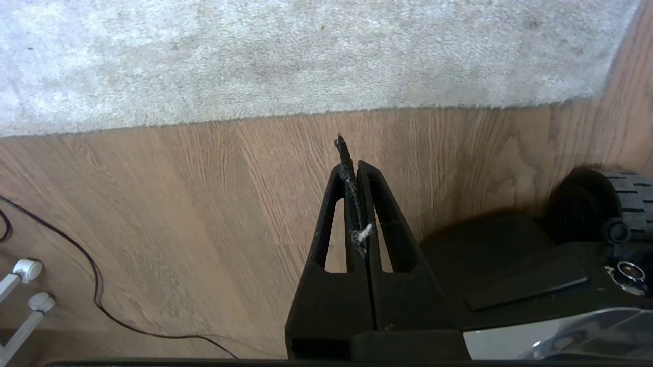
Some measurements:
Q1. I'm checking: the spot at pixel (278, 177) further than 100 centimeters from the camera? (Y/N)
A1. N

Q2. Is the spot at pixel (584, 173) or is the spot at pixel (483, 319) the farther one from the camera?
A2. spot at pixel (584, 173)

Q3. Along the viewing direction, how far away is the spot at pixel (621, 305)? Give it in cm. Digits only.
A3. 30.4

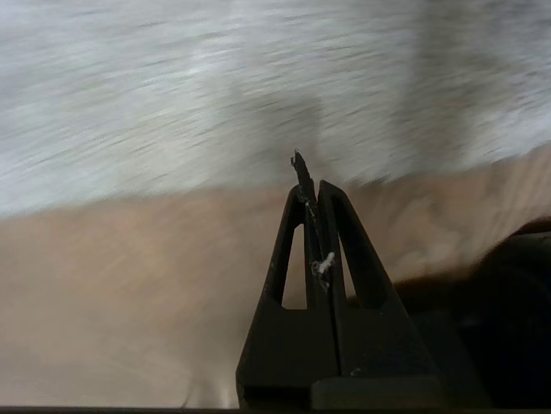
Q4. I'm checking: the spot at pixel (46, 37) further than 30 centimeters from the camera? (Y/N)
A4. N

Q5. Is the floor at (84, 278) or is the spot at pixel (546, 42) the farther one from the camera?
A5. floor at (84, 278)

Q6. Along the viewing direction, how far away is the spot at pixel (513, 234)? Give it in cm. Digits only.
A6. 31.4

